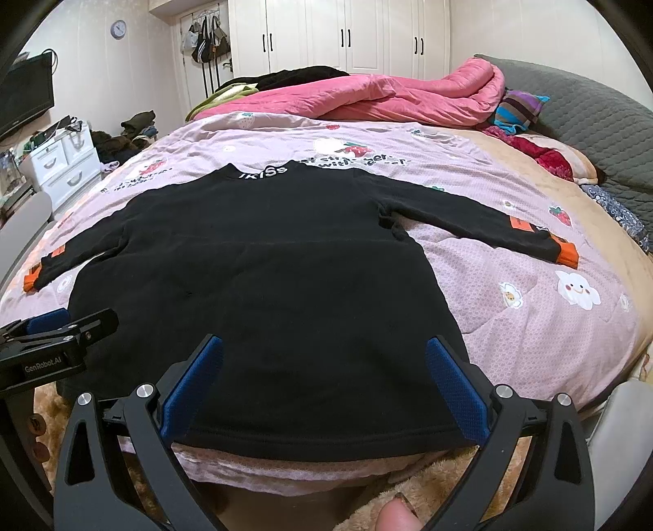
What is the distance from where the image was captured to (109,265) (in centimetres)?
23.1

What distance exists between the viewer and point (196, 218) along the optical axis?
0.324 m

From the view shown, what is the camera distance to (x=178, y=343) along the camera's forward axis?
17.6 cm

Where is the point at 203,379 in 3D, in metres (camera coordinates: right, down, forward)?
(-0.050, 0.046, 0.086)

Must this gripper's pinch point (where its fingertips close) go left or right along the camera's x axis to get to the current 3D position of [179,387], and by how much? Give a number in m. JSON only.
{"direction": "left", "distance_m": 0.051}

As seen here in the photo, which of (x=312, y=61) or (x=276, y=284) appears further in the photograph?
(x=312, y=61)

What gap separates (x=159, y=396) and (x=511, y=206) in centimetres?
52.4

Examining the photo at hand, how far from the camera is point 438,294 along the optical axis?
0.195 meters

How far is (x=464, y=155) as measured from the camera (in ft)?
1.841

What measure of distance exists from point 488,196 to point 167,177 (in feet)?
2.265

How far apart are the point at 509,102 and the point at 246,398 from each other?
1.633m

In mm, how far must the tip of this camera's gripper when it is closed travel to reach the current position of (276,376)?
59

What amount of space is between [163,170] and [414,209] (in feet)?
2.003

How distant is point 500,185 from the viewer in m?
0.407

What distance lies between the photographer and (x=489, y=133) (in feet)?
3.140

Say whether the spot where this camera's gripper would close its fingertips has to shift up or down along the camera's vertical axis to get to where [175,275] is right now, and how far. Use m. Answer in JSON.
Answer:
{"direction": "up", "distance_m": 0.028}

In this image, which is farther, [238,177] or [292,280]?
[238,177]

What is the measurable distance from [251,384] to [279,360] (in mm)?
27

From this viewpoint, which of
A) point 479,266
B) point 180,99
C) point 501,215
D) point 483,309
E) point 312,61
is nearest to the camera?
point 483,309

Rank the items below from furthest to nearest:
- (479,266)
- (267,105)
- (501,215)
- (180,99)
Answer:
(180,99)
(267,105)
(501,215)
(479,266)

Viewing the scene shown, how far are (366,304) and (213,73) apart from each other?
3.554 m

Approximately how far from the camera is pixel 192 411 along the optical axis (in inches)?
2.84

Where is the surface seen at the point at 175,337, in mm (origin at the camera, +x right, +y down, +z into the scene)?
(-127, 59, 180)

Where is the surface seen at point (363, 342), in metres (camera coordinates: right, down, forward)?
(0.028, 0.053, 0.172)

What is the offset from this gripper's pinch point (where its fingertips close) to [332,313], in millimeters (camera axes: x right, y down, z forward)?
(4, -2, 63)

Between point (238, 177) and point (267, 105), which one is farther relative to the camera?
point (267, 105)

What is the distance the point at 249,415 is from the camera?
14.1 centimetres
